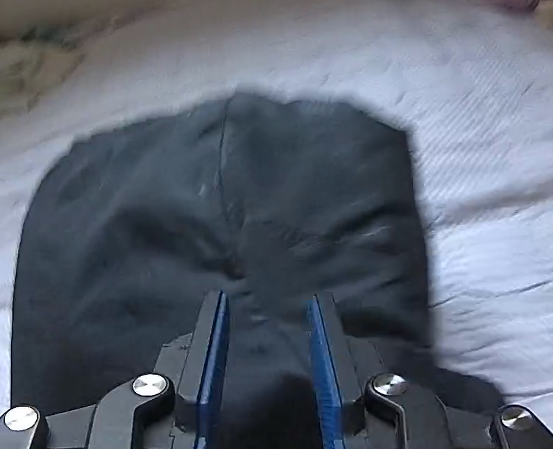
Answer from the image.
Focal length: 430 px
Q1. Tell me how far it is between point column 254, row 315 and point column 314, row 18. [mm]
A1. 538

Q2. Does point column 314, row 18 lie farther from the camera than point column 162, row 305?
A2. Yep.

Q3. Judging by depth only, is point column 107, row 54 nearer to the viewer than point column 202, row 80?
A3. Nope.

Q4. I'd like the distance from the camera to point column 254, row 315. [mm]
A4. 163

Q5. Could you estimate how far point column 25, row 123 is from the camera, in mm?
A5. 658

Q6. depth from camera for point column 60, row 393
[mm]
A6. 181

